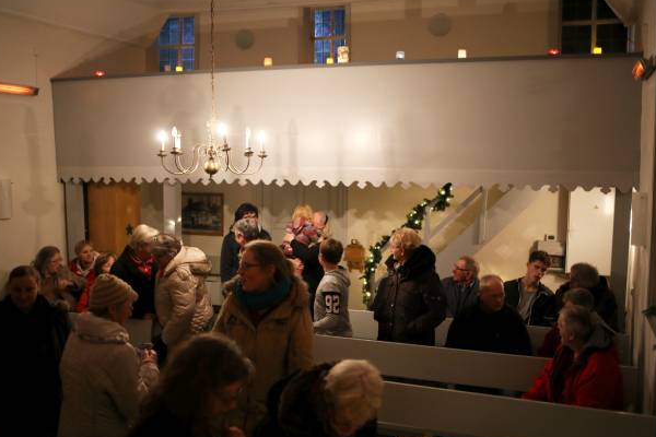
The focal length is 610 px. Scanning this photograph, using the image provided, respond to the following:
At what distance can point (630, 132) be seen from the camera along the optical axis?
605 centimetres

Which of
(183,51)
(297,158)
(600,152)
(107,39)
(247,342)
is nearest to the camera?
(247,342)

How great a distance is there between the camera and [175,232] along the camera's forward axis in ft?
26.8

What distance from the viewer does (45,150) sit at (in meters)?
8.22

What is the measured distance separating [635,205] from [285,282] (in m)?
3.35

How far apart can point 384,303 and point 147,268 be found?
2116 millimetres

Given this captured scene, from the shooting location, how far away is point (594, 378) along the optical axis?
3783 millimetres

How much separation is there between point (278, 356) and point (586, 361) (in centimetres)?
196

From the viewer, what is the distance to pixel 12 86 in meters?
7.57

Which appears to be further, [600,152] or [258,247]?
[600,152]

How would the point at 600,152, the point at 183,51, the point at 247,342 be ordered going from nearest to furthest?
the point at 247,342, the point at 600,152, the point at 183,51

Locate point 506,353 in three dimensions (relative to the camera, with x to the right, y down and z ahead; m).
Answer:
(1.45, 1.09, 4.90)

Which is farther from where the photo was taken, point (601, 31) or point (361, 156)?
point (601, 31)

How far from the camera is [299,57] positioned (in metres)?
10.3

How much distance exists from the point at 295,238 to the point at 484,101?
253 centimetres

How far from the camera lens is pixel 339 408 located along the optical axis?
7.76 ft

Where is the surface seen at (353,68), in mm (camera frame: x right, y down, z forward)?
(296, -1729, 7012)

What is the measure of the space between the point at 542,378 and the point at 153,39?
877cm

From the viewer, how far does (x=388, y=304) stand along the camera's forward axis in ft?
17.3

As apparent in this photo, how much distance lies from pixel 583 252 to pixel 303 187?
4825mm

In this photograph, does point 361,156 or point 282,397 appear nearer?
point 282,397

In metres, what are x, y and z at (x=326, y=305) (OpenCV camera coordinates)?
(-0.01, 0.72, 5.03)

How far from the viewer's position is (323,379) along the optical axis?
244 cm
